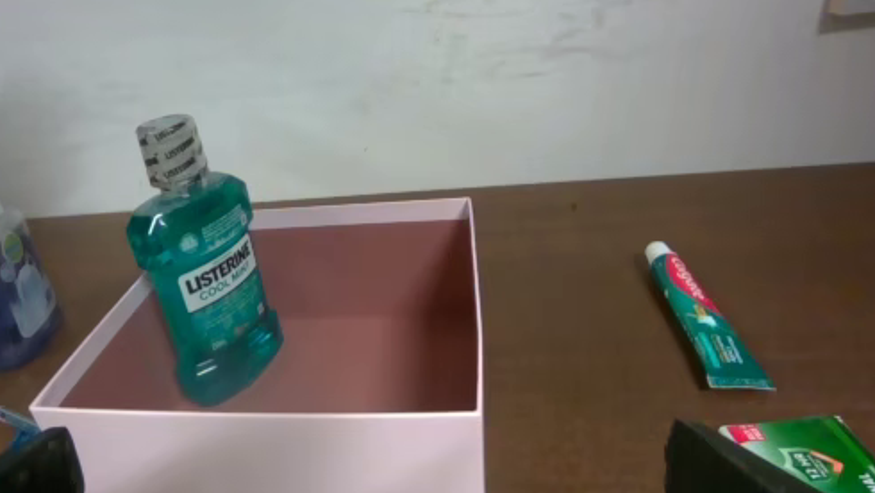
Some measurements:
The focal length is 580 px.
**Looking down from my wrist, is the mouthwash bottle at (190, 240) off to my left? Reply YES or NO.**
YES

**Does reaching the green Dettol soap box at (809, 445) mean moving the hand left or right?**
right

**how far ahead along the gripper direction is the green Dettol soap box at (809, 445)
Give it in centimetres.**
approx. 12.5 centimetres

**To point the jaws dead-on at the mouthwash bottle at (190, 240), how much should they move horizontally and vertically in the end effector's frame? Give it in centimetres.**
9.3 centimetres left and 5.8 centimetres down

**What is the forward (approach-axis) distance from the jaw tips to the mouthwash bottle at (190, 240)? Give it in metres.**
approx. 0.219 metres

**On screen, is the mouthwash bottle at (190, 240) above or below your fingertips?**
above

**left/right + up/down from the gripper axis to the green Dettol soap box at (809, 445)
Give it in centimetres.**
20.0 centimetres right and 11.5 centimetres down

